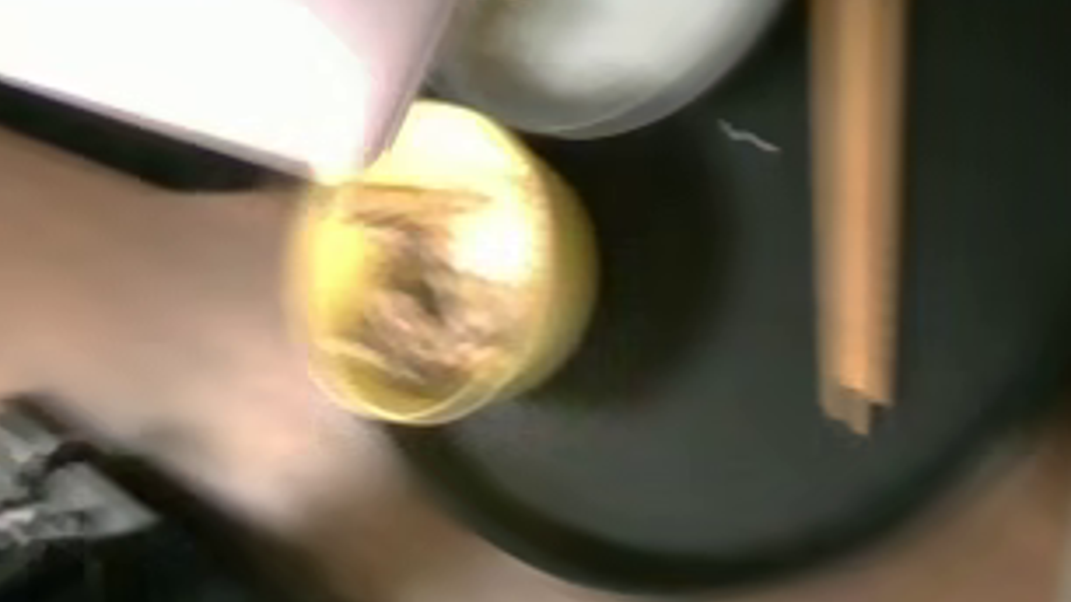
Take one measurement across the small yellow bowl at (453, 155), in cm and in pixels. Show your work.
Actual size: about 12.2 cm
Edges: (315, 372), (556, 180)
Apparent size = sqrt((556 - 315)^2 + (372 - 180)^2) = 308 px
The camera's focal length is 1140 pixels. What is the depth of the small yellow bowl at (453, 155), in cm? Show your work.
Depth = focal length * actual size / apparent size = 1140 * 12.2 / 308 = 45.2 cm
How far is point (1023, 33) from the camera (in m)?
0.36
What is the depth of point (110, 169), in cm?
64.2
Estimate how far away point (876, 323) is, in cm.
37.0
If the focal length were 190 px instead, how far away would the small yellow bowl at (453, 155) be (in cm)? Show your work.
Depth = focal length * actual size / apparent size = 190 * 12.2 / 308 = 7.5 cm
